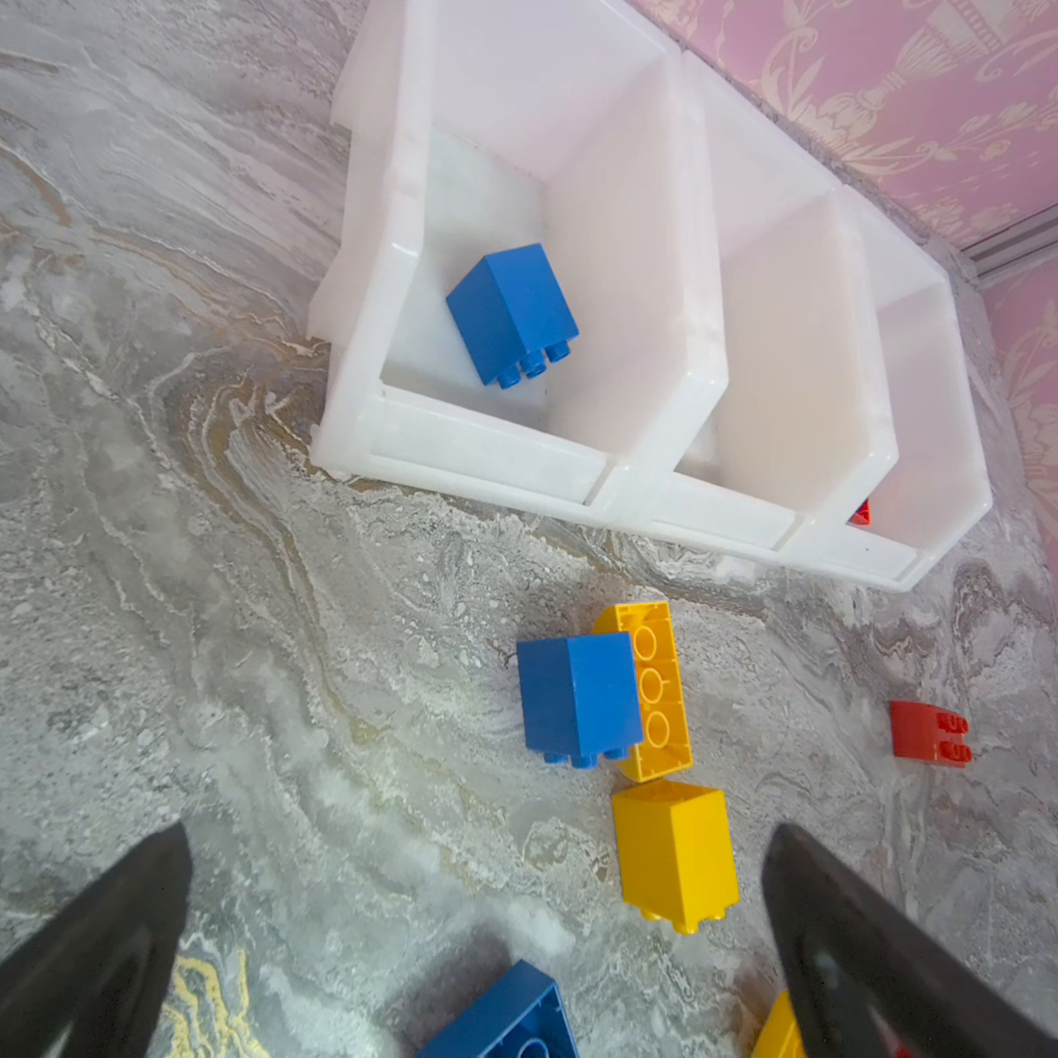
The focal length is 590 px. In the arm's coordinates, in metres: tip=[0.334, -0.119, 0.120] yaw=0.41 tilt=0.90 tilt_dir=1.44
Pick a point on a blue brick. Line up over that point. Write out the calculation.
Blue brick: pixel (574, 674)
Going straight down, the gripper lands at: (287, 779)
Gap right in the image: about 0.088 m
Gap up in the image: about 0.030 m
Image right, in the arm's axes = (cos(yaw), sin(yaw)) = (cos(0.41), sin(0.41)) = (0.917, 0.399)
Image up, in the arm's axes = (-sin(yaw), cos(yaw)) = (-0.399, 0.917)
Move = gap right * image right + gap up * image up = 0.088 * (0.917, 0.399) + 0.030 * (-0.399, 0.917) = (0.069, 0.063) m
New position = tip + move = (0.334, -0.119) + (0.069, 0.063) = (0.403, -0.056) m
Distance to move = sqrt(0.069^2 + 0.063^2) = 0.093 m
Lined up already (within 0.02 m)? 0.093 >= 0.02, so no
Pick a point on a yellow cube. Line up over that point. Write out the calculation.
Yellow cube: pixel (668, 817)
Going straight down, the gripper lands at: (287, 779)
Gap right in the image: about 0.134 m
Gap up in the image: about -0.018 m
Image right, in the arm's axes = (cos(yaw), sin(yaw)) = (cos(0.41), sin(0.41)) = (0.917, 0.399)
Image up, in the arm's axes = (-sin(yaw), cos(yaw)) = (-0.399, 0.917)
Move = gap right * image right + gap up * image up = 0.134 * (0.917, 0.399) + (-0.018) * (-0.399, 0.917) = (0.130, 0.037) m
New position = tip + move = (0.334, -0.119) + (0.130, 0.037) = (0.464, -0.082) m
Distance to move = sqrt(0.130^2 + 0.037^2) = 0.135 m
Lined up already (within 0.02 m)? 0.135 >= 0.02, so no
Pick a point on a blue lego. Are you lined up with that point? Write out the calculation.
Blue lego: pixel (510, 306)
Going straight down, the gripper lands at: (287, 779)
Gap right in the image: about 0.061 m
Gap up in the image: about 0.157 m
Image right, in the arm's axes = (cos(yaw), sin(yaw)) = (cos(0.41), sin(0.41)) = (0.917, 0.399)
Image up, in the arm's axes = (-sin(yaw), cos(yaw)) = (-0.399, 0.917)
Move = gap right * image right + gap up * image up = 0.061 * (0.917, 0.399) + 0.157 * (-0.399, 0.917) = (-0.007, 0.168) m
New position = tip + move = (0.334, -0.119) + (-0.007, 0.168) = (0.327, 0.049) m
Distance to move = sqrt((-0.007)^2 + 0.168^2) = 0.168 m
Lined up (within 0.02 m)? 0.168 >= 0.02, so no
